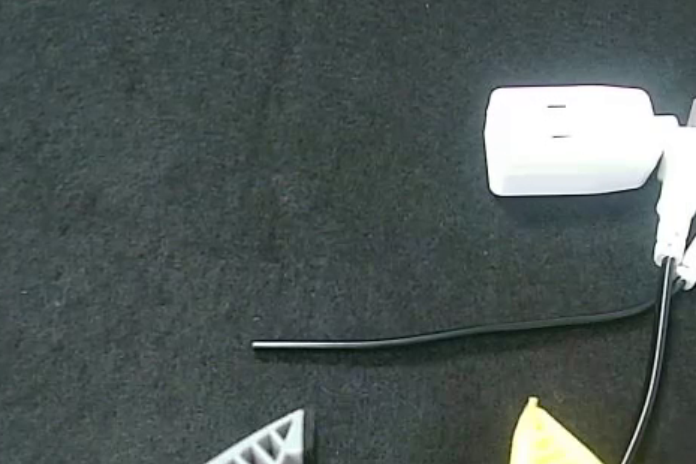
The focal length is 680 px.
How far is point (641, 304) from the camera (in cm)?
19.6
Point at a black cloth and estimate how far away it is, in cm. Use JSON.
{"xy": [157, 165], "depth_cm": 23.2}
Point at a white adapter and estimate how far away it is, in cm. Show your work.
Position in the image: (580, 138)
Edges: (485, 142), (665, 138)
Span in the image = sqrt((665 - 485)**2 + (142 - 138)**2) = 180 px
Actual span ~ 5.2 cm
Distance from the camera = focal length * actual span / span in the image = 680 * 5.2 / 180 = 19.6 cm
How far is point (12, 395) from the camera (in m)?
0.201
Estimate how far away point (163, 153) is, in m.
0.234
